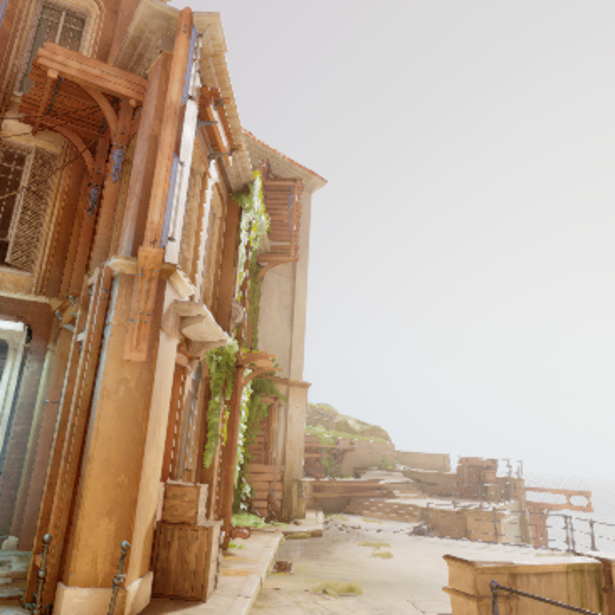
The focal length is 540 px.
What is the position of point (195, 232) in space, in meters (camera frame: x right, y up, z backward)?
(-2.38, 1.60, -11.01)

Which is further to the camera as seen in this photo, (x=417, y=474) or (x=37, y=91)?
(x=417, y=474)

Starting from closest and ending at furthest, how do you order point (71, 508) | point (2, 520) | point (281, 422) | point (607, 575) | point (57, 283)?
point (71, 508), point (607, 575), point (2, 520), point (57, 283), point (281, 422)

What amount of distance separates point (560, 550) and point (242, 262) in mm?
13061

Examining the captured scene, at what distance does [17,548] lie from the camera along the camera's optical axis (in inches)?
348

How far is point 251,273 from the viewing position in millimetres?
18769

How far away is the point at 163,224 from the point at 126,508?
372cm

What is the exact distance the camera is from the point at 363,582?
1095cm

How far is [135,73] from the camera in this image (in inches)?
387

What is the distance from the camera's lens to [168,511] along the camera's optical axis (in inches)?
328

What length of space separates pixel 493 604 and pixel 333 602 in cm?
344

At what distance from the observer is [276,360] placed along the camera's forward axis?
19.6 m

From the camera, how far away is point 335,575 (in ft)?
37.1

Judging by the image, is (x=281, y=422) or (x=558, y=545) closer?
(x=281, y=422)

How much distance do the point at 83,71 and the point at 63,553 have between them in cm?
736

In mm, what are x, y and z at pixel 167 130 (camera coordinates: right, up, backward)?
(-2068, 2603, -7514)

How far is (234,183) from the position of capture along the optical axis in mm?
13762

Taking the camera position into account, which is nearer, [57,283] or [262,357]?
[57,283]

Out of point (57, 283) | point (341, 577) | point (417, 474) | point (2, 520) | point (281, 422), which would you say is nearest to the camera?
point (2, 520)

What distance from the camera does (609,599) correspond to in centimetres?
777

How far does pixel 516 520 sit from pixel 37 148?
29.4 metres

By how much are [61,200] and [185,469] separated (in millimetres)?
5890

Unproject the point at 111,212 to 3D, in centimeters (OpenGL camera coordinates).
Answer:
(-334, 163, -879)
